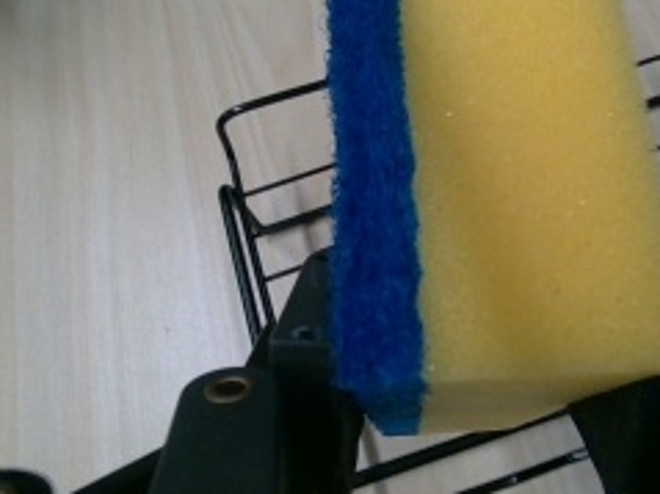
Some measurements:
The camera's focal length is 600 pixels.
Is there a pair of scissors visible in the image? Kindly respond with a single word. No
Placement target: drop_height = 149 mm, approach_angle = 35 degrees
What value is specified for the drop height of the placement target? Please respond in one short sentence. The specified drop height is 149 mm.
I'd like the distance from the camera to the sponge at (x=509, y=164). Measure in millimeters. 60 mm
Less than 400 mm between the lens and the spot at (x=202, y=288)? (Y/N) Y
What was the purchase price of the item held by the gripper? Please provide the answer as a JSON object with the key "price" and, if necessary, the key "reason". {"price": null, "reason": "The price cannot be determined from the photograph."}
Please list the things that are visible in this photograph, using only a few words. Sponge, black wire rack, gripper, pale wooden surface.
